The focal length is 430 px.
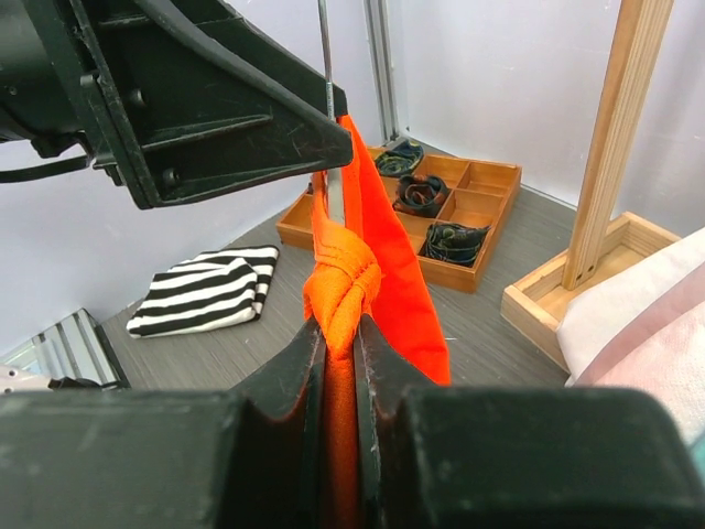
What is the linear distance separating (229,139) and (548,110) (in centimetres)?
65.1

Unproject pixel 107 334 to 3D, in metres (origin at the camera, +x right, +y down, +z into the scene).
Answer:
(-0.393, 0.107, 0.706)

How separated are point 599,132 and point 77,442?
494mm

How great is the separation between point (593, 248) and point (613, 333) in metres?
0.141

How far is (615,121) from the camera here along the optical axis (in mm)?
406

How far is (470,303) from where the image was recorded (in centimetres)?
61.4

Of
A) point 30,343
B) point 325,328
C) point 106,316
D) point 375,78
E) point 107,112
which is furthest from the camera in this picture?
point 375,78

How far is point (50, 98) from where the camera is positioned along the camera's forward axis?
16.4cm

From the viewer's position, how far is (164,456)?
0.031 m

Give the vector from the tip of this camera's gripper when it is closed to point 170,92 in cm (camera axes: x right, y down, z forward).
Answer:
(-6.0, -8.1, 0.3)

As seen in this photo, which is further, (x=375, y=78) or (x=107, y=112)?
(x=375, y=78)

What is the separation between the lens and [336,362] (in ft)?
0.346

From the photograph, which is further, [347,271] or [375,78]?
[375,78]

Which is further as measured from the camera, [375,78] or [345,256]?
[375,78]

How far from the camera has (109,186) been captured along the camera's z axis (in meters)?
0.686

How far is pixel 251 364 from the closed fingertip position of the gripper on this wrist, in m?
0.495

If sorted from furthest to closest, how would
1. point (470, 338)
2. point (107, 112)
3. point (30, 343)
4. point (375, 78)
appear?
point (375, 78)
point (30, 343)
point (470, 338)
point (107, 112)

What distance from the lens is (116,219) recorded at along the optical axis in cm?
71.8

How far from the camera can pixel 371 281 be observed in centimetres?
12.9

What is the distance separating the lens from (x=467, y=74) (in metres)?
0.752

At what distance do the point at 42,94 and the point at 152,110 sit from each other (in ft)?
0.154

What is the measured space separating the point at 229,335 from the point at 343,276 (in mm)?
568

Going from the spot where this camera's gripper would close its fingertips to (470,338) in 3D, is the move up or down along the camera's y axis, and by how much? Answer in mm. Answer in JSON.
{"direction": "down", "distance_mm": 74}

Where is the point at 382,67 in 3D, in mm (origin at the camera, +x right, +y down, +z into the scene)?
(74, -413, 882)

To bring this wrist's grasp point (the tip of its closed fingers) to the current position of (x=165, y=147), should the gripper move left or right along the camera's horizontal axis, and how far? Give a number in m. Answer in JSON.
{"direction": "left", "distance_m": 0.064}

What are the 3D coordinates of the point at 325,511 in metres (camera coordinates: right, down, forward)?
(-0.004, 0.050, 0.088)

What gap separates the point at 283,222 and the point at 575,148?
48.7 centimetres
